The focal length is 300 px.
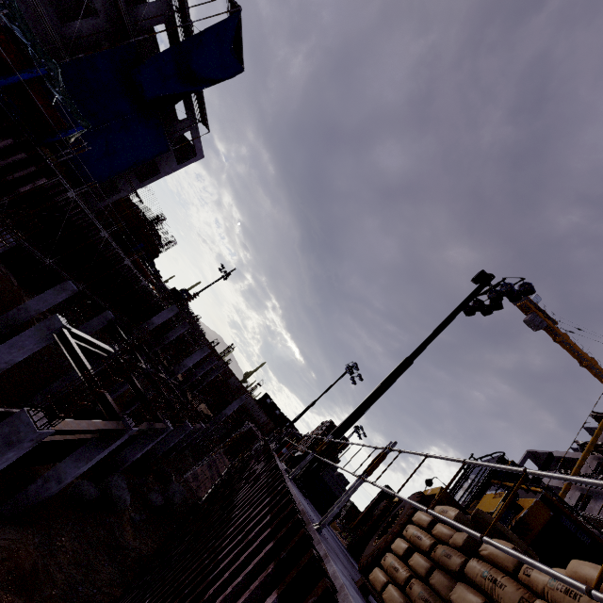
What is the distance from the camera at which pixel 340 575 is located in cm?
242

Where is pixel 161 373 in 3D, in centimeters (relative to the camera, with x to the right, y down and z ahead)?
(-1199, 618, 2584)

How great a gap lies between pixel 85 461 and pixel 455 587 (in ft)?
39.2

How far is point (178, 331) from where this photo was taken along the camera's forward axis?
32.1 meters

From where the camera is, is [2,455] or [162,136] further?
[162,136]

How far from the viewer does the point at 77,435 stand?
841cm

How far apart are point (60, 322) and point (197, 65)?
802 inches

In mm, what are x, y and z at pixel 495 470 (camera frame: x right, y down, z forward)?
(4520, 3948, 7039)

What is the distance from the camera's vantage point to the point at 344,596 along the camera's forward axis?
2.10 meters

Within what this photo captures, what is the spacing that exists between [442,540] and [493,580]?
1.08m

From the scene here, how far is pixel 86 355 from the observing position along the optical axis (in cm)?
2044

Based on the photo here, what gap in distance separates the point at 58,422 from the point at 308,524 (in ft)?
20.4

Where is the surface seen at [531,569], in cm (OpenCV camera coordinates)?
(159, 185, 208)

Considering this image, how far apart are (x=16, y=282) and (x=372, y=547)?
2478 cm

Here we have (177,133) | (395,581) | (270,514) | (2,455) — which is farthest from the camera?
(177,133)

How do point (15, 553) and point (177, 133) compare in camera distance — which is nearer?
point (15, 553)

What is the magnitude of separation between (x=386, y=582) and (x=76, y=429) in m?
8.17

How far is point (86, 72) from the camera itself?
17.9m

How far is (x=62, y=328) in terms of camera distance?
11867 mm

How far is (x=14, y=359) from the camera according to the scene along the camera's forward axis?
11367 millimetres

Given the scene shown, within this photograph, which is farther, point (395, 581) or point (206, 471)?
point (206, 471)

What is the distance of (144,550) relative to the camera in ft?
39.9

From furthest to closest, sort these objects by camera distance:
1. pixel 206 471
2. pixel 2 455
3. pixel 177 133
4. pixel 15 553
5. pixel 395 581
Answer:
pixel 177 133 → pixel 206 471 → pixel 15 553 → pixel 2 455 → pixel 395 581
